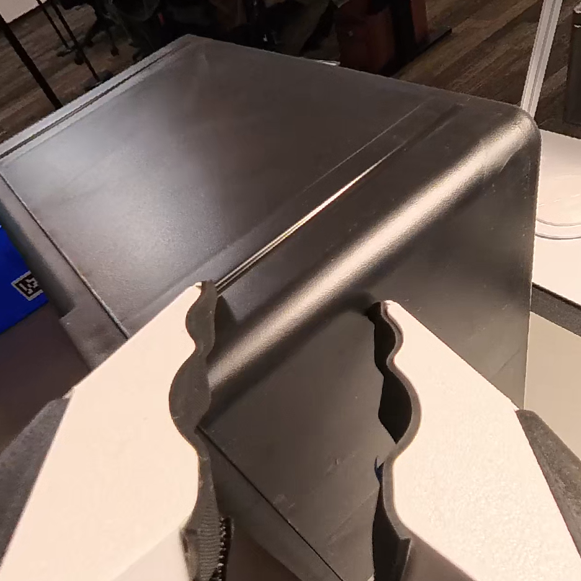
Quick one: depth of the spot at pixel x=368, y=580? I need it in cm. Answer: 27.4 cm
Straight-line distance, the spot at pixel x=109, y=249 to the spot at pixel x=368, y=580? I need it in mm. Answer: 232 mm
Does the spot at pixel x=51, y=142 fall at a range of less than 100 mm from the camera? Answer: no
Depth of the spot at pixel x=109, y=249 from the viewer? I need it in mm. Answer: 191 mm
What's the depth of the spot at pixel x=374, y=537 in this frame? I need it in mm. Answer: 76 mm
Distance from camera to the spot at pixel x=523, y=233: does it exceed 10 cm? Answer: yes
